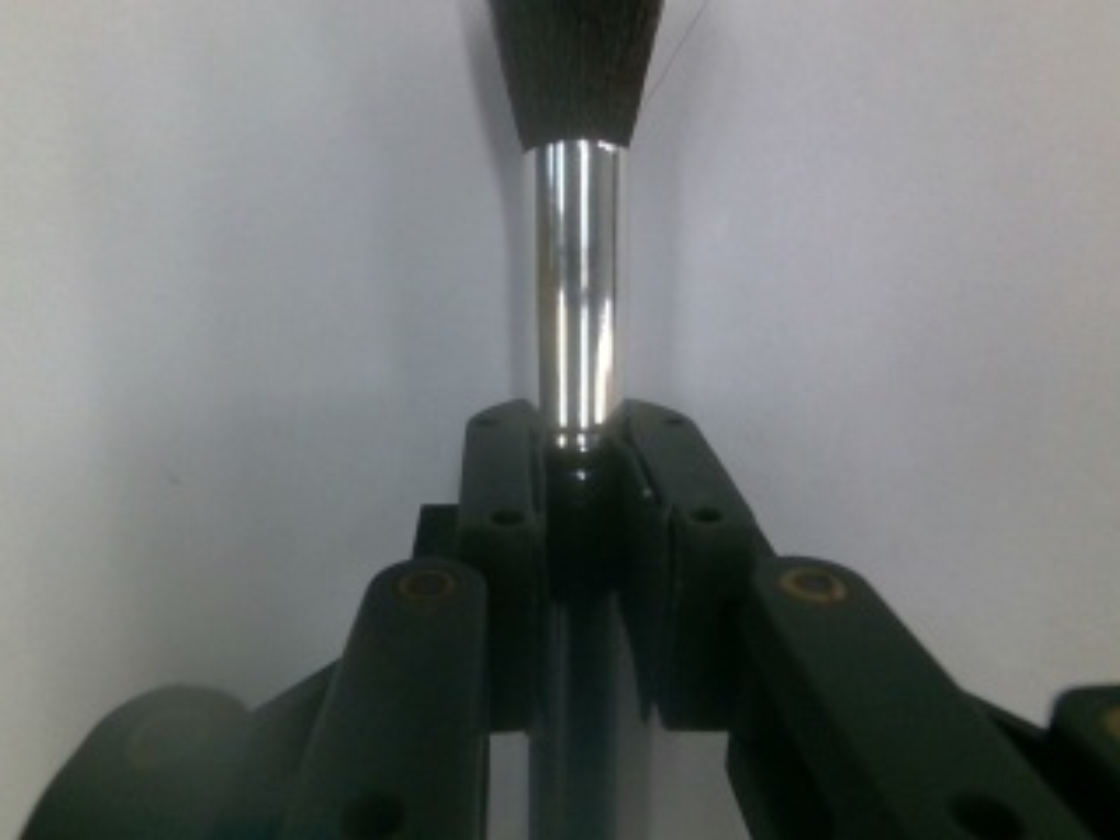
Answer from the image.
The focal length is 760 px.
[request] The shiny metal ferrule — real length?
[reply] 3.4 centimeters
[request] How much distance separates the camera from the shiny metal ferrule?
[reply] 8.4 centimeters
